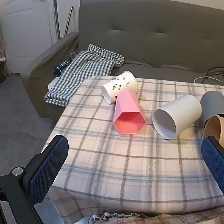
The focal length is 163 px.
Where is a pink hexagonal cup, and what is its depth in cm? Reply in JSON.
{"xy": [128, 112], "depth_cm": 31.7}
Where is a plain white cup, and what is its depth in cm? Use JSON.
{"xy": [177, 115], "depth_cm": 30.9}
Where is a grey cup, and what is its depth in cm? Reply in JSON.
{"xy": [214, 104], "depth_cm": 34.1}
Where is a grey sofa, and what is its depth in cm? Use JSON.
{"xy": [156, 36], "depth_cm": 101.3}
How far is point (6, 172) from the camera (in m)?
0.656
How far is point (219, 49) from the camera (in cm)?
96.6
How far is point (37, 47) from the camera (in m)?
1.346
